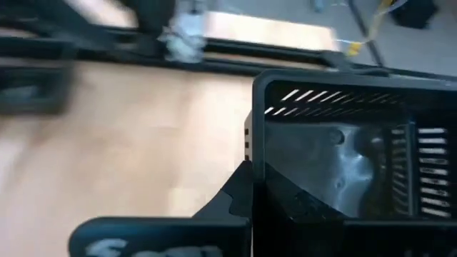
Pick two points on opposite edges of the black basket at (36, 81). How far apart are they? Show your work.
True size ≈ 11.0 cm
Opposite edges: (38, 39), (38, 113)
Size in pixels = 113 − 39 = 74 px
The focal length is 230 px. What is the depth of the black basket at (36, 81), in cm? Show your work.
Depth = focal length × true size ÷ size in pixels = 230 × 11.0 ÷ 74 = 34.2 cm
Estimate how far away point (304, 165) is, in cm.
16.4
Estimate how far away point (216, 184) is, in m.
0.308
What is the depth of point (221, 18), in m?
0.475
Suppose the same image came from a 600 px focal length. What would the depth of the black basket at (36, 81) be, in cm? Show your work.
Depth = focal length × true size ÷ size in pixels = 600 × 11.0 ÷ 74 = 89.2 cm
